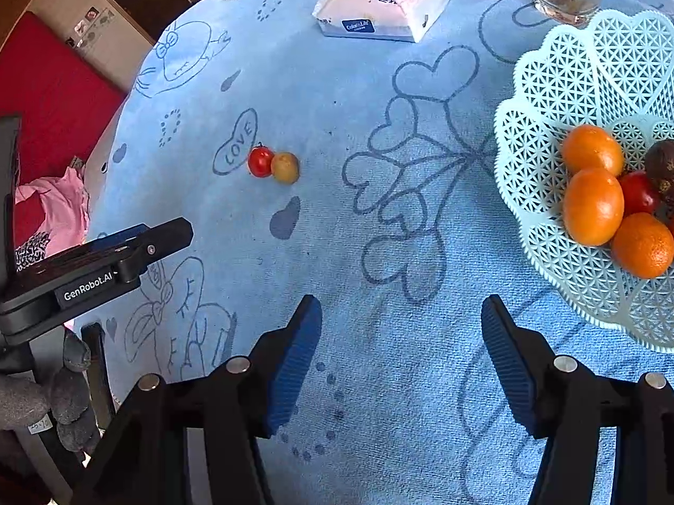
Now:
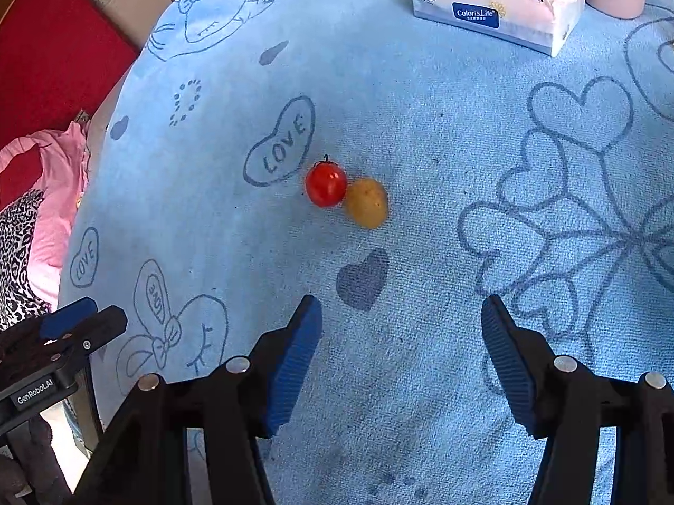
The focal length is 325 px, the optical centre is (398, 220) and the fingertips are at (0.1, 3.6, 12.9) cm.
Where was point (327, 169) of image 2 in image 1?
[261, 151]
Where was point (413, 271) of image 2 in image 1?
[314, 206]
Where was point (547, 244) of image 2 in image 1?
[401, 171]
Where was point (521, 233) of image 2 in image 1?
[383, 167]
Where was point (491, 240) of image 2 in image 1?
[363, 175]
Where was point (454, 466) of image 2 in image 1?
[350, 349]
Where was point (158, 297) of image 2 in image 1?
[156, 272]
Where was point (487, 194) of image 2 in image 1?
[361, 146]
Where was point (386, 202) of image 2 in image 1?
[298, 165]
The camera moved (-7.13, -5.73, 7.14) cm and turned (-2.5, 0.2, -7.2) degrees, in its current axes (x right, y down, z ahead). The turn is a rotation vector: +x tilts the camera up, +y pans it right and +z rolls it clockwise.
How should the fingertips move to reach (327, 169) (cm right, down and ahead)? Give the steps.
Same point in image 1: (261, 151)
Lens distortion: too large to triangulate
Depth by eye ≈ 18.8 cm
Right of the camera = (x - centre x) * depth / focal length = (327 - 398) * 18.8 / 325 = -4.1 cm
Down from the camera = (y - centre y) * depth / focal length = (169 - 220) * 18.8 / 325 = -3.0 cm
From the fingertips = (right, down, depth) - fingertips = (-4.1, -3.0, 18.8) - (0.1, 3.6, 12.9) = (-4.2, -6.6, 5.9) cm
If I closed now, would that point be between the fingertips? no
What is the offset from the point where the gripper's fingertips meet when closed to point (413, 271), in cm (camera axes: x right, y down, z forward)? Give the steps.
Same point in image 1: (314, 206)
Lens distortion: small
Without the rotation = (314, 206) rotated by (2.5, -0.2, 7.2) degrees = (316, 181)
Disparity in x = 316 - 413 = -97 px
Pixels from centre = 316 - 398 = -82 px
Depth = (focal length * move right - pixels from centre * move ahead) / disparity = (325 * (-7.13) - (-82) * 7.14) / (-97) = (-2317.25 - (-585.48)) / (-97) = -1731.77 / (-97) = 17.9 cm
Right of the camera = (x - centre x) * depth / focal length = (413 - 398) * 17.9 / 325 = 0.8 cm
Down from the camera = (y - centre y) * depth / focal length = (271 - 220) * 17.9 / 325 = 2.8 cm
From the fingertips = (right, down, depth) - fingertips = (0.8, 2.8, 17.9) - (0.1, 3.6, 12.9) = (0.7, -0.8, 5.0) cm
If I closed now, would that point be between the fingertips? no
